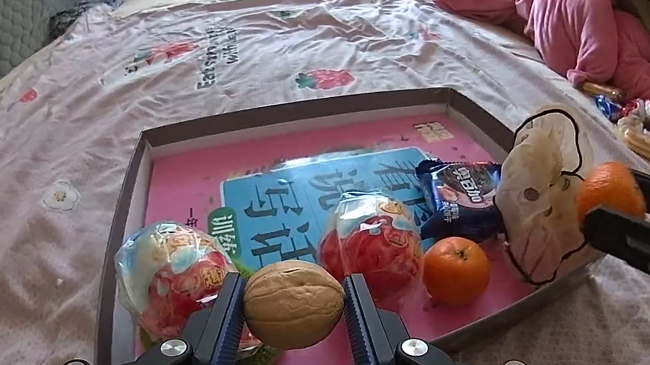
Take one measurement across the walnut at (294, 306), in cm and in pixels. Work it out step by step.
Real size ~ 3.0 cm
Edge pixels: (294, 259), (294, 349)
Apparent size = 349 - 259 = 90 px
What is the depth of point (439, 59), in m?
0.46
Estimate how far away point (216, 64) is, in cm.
44.1
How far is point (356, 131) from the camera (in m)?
0.30
